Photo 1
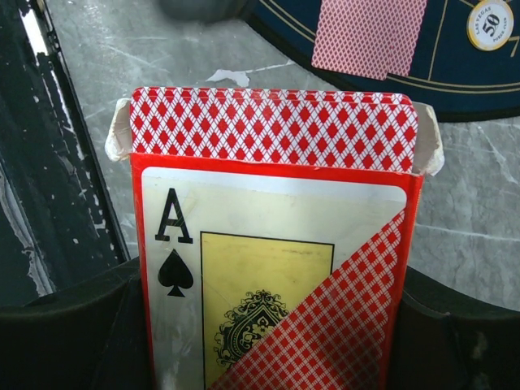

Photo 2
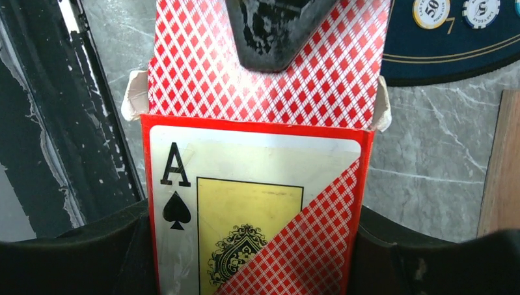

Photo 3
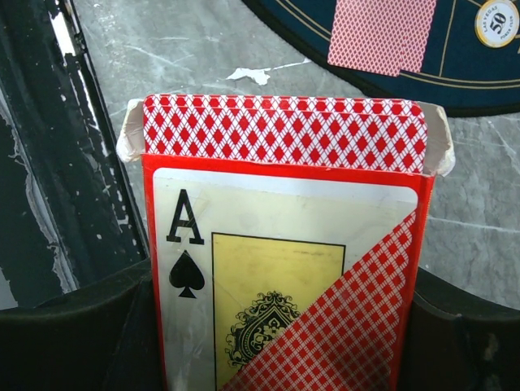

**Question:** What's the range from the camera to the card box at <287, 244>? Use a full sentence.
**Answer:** The distance between the camera and the card box at <287, 244> comes out to 3.2 in.

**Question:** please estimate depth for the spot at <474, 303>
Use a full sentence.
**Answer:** In camera coordinates, the spot at <474, 303> has a depth of 2.7 in.

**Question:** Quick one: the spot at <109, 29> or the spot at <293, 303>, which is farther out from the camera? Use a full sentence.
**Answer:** Of the spot at <293, 303> and the spot at <109, 29>, the one sitting further away is the spot at <109, 29>.

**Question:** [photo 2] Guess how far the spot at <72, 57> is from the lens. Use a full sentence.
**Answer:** Along the camera's viewing axis, the spot at <72, 57> is 10.8 in out.

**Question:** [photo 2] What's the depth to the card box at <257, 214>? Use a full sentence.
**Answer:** The range from the camera to the card box at <257, 214> is 3.2 in.

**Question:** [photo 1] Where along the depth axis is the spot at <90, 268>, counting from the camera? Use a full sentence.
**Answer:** Measured from the camera, the spot at <90, 268> is 12.6 in away.

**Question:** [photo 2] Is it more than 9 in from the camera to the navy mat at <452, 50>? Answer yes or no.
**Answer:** Yes

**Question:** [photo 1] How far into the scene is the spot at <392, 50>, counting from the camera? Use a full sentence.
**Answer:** From the lens, the spot at <392, 50> is about 10.9 in away.

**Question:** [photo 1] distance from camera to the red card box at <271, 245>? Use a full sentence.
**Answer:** The range from the camera to the red card box at <271, 245> is 3.2 in.

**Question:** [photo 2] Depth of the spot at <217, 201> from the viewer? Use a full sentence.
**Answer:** In camera coordinates, the spot at <217, 201> has a depth of 3.3 in.

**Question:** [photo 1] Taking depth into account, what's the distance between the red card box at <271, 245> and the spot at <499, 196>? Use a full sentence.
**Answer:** Measured in 3D, the distance from the red card box at <271, 245> to the spot at <499, 196> is 12.9 in.

